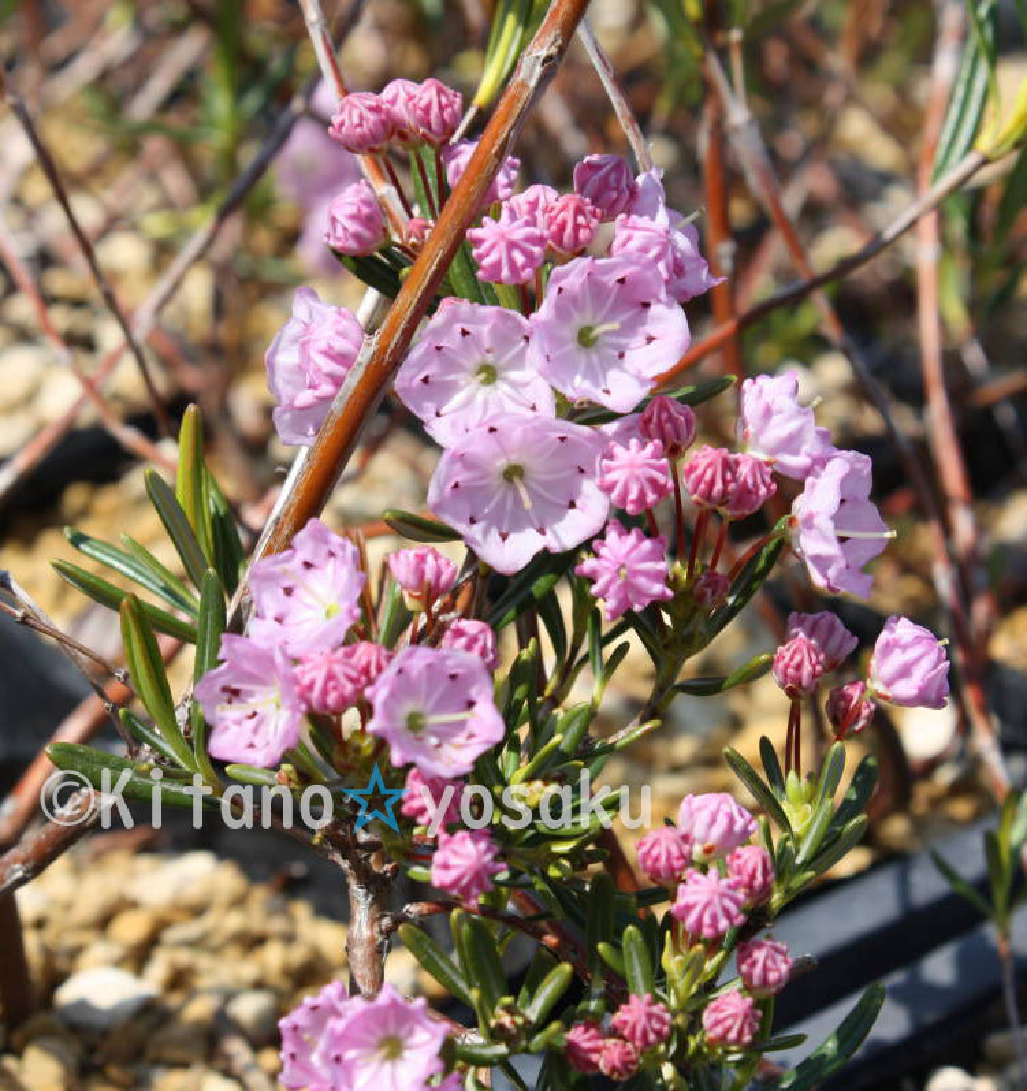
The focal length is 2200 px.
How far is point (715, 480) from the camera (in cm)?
18.5
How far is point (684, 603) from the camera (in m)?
0.194
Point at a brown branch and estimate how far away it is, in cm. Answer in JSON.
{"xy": [838, 268], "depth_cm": 26.4}
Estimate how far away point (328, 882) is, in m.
0.307
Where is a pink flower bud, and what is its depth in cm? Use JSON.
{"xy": [910, 666], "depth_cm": 19.3}
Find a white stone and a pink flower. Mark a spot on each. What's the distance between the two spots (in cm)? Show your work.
White stone: at (101, 998), depth ≈ 27.2 cm
Pink flower: at (521, 488), depth ≈ 18.5 cm
Gap across the image ≈ 8.0 cm
Depth gap = 27.2 - 18.5 = 8.7 cm
Total distance = √(gap across the image² + depth gap²) = √(8.0² + 8.7²) = 11.8 cm
